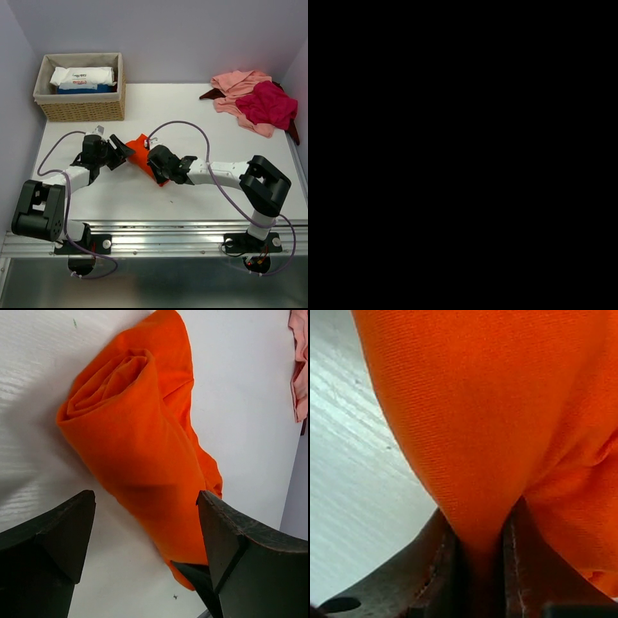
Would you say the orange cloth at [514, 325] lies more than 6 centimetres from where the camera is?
yes

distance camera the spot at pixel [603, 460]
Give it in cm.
14.5 centimetres

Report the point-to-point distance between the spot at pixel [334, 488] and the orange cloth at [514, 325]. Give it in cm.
10.0 centimetres

